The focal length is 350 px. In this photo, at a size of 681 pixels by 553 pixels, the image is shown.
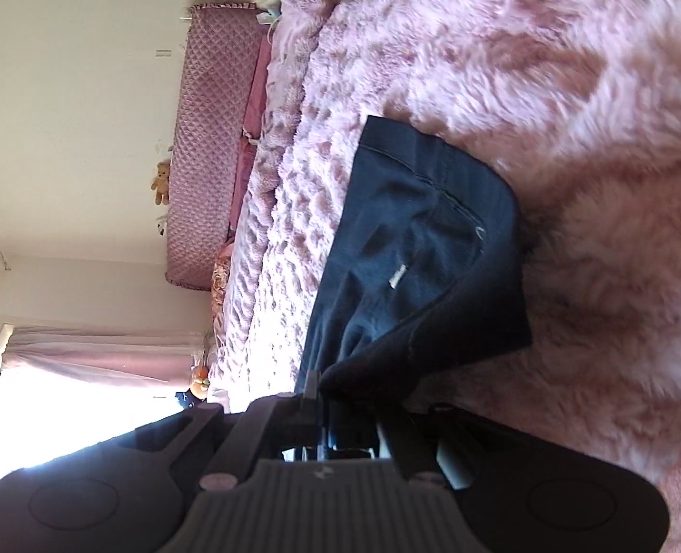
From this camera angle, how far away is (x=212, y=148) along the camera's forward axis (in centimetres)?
202.8

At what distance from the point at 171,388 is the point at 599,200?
229.6cm

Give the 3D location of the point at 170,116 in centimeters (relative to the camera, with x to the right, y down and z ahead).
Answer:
(-115.8, -112.5, 208.1)

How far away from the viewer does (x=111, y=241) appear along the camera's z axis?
244.5cm

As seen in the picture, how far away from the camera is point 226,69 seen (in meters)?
1.757

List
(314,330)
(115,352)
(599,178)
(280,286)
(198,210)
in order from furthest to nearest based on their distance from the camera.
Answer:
(198,210)
(115,352)
(280,286)
(314,330)
(599,178)

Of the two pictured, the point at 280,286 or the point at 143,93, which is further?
the point at 143,93

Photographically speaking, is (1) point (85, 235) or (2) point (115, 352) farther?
(1) point (85, 235)

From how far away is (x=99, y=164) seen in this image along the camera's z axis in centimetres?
207.8

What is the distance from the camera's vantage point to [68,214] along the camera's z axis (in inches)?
85.77

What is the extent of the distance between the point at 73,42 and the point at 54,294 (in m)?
1.881

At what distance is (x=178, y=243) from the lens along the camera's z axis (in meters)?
2.410

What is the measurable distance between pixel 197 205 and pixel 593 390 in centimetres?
243.4

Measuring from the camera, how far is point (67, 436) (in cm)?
196.0

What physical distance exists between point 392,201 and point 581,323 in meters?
0.221

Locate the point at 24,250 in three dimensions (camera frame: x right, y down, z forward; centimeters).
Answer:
(-269.8, -27.0, 215.4)

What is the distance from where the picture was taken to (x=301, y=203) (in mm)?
702
